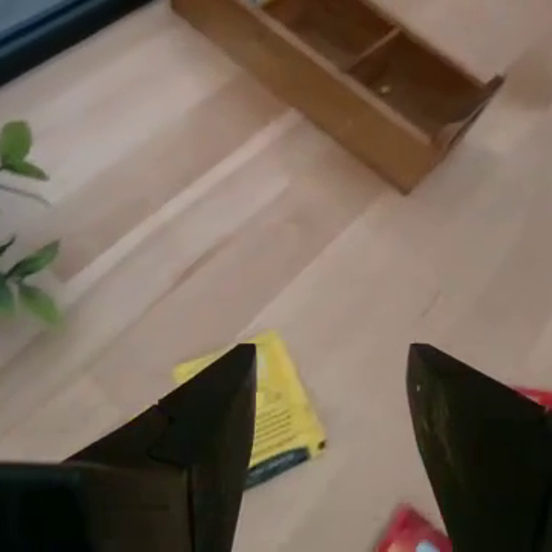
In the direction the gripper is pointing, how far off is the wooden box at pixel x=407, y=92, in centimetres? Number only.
30.1
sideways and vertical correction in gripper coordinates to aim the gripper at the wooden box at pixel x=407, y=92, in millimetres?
right: 89, up: 62
